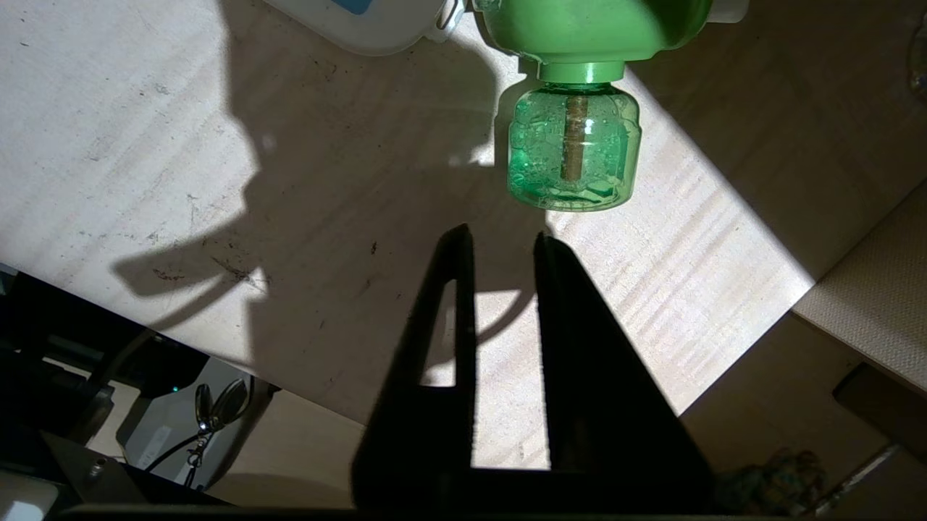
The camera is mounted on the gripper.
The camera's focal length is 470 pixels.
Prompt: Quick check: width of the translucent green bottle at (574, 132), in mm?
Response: The estimated width of the translucent green bottle at (574, 132) is 41 mm.

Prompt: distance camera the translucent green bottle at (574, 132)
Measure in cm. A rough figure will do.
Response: The translucent green bottle at (574, 132) has a depth from the camera of 14 cm.

